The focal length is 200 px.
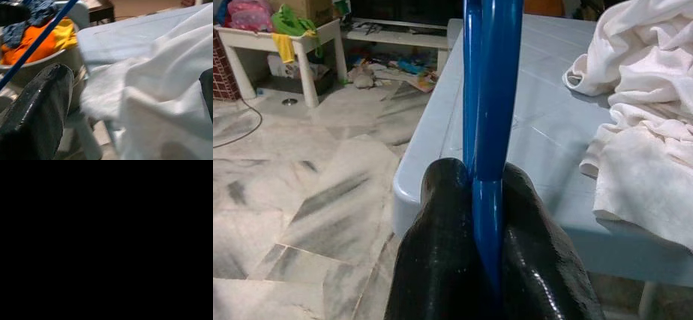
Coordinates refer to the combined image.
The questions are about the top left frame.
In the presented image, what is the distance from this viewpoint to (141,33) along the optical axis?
348mm

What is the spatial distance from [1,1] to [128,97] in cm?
20.7

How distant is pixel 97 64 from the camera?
0.967ft

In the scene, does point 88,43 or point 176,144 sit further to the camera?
point 88,43

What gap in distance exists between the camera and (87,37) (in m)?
0.363

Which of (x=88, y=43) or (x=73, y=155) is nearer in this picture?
(x=88, y=43)

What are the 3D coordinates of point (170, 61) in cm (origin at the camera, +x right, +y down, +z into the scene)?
(4.3, -1.2, 13.2)

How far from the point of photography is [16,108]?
6.7cm

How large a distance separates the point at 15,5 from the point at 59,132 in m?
0.229

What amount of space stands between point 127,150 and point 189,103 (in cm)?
6.6

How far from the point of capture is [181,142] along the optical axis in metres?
0.127

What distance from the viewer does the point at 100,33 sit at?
0.368 meters

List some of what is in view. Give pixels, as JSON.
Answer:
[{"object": "white cloth", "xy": [203, 67]}]

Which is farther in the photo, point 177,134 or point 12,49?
point 12,49

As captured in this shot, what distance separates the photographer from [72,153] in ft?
3.340

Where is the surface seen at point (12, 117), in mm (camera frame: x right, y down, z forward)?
(-28, 11, 64)

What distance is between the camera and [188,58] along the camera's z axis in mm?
122
